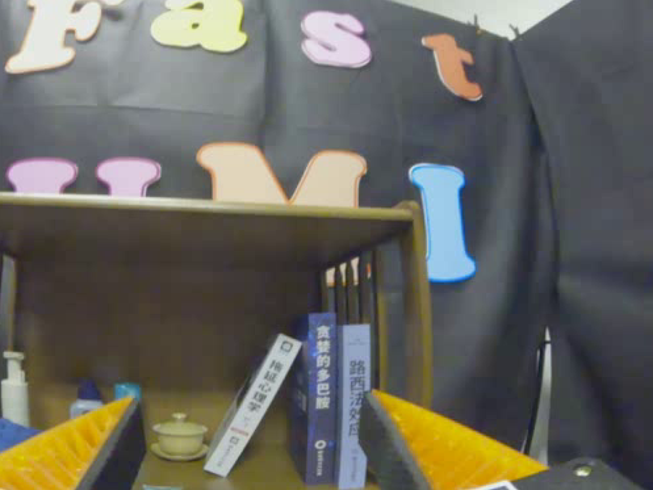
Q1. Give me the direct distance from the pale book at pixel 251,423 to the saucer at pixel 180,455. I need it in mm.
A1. 142 millimetres.

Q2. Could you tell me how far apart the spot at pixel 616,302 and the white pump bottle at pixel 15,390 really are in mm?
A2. 1210 millimetres.

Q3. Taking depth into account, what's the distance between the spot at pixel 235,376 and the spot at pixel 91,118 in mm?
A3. 628 millimetres.

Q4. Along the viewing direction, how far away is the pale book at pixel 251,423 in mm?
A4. 508 millimetres.

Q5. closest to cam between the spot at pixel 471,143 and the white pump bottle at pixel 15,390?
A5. The white pump bottle at pixel 15,390.

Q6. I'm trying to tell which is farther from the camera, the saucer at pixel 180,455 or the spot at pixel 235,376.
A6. The spot at pixel 235,376.

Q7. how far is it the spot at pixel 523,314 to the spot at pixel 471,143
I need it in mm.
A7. 512 millimetres.

